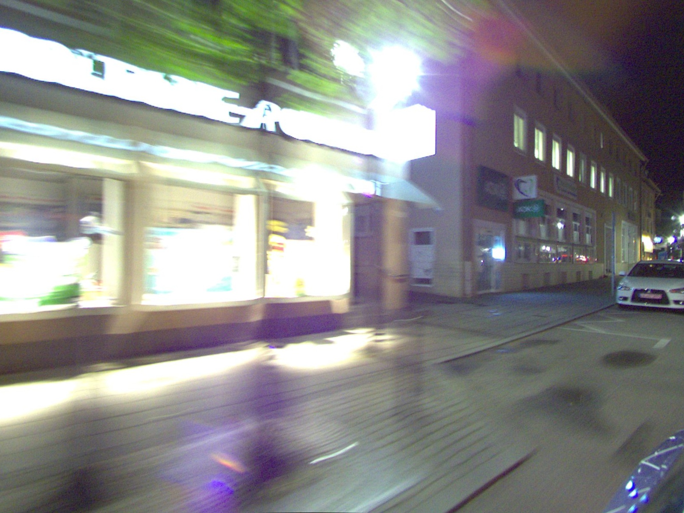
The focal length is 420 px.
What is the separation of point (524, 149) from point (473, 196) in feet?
18.1

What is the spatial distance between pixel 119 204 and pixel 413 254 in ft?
47.3

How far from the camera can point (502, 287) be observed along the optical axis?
17.9m

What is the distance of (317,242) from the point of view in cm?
787

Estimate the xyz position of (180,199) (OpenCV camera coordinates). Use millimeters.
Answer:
(-3896, -1310, 9975)

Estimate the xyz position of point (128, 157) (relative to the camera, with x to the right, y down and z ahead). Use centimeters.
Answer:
(-293, -131, 560)

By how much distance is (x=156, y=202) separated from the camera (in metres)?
5.79

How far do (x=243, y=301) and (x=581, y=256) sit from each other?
25478 millimetres

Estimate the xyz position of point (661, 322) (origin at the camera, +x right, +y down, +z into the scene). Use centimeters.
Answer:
(737, 146, 1039)

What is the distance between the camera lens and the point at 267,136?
2867 mm

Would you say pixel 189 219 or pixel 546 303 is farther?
pixel 546 303

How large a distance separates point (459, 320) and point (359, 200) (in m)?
3.63

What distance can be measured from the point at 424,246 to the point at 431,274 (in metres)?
1.05

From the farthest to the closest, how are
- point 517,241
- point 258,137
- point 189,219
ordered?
point 517,241
point 189,219
point 258,137

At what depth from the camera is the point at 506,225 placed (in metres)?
17.9

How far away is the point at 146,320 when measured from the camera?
19.6 feet

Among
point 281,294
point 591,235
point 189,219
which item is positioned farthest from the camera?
point 591,235

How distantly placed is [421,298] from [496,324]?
4904 millimetres

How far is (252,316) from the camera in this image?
7.17m

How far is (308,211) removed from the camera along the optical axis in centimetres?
1195

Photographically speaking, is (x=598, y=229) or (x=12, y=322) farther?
(x=598, y=229)

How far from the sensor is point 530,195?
18.1 meters

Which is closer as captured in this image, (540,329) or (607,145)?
(540,329)
